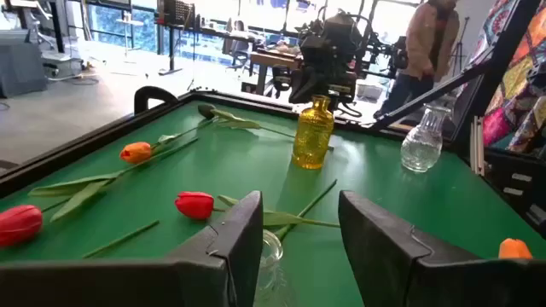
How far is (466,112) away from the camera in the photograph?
682 mm

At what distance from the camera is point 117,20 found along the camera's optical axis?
4415 millimetres

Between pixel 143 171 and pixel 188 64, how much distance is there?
476.3cm

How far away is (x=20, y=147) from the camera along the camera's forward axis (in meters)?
1.93

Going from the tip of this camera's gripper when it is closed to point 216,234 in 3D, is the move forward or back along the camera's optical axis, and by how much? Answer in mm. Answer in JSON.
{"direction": "back", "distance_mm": 40}

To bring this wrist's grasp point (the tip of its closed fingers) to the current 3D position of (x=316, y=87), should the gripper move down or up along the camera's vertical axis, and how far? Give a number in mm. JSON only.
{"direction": "up", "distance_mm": 151}

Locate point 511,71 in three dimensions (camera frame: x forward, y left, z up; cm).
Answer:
(274.2, -236.1, 85.4)

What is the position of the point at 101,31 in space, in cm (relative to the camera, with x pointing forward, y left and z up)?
(447.9, 285.0, 203.8)

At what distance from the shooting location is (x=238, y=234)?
6.9cm

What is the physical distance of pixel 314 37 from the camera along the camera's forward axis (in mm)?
525

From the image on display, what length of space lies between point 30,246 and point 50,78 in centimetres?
413.1

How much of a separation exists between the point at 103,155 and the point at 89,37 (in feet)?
17.39

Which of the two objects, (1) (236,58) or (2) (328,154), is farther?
(1) (236,58)

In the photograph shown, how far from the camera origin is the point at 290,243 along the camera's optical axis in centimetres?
32.6

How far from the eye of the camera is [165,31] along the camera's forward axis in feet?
14.82

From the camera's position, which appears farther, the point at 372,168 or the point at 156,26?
the point at 156,26

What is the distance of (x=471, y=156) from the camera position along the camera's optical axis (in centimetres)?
65.8

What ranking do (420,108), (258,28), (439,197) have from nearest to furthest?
(439,197), (420,108), (258,28)

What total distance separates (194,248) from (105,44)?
5683 millimetres

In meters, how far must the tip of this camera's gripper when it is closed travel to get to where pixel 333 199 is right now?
0.33

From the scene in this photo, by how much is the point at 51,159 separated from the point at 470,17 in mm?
4875

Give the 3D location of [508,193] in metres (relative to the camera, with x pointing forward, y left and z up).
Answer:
(0.727, -0.617, -0.098)

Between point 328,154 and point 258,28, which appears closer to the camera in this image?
point 328,154

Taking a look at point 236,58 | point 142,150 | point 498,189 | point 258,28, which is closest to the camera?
point 142,150

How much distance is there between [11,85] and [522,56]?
4.97 meters

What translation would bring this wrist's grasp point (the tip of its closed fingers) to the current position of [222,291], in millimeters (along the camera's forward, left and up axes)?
(-55, 21, -8)

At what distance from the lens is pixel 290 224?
351mm
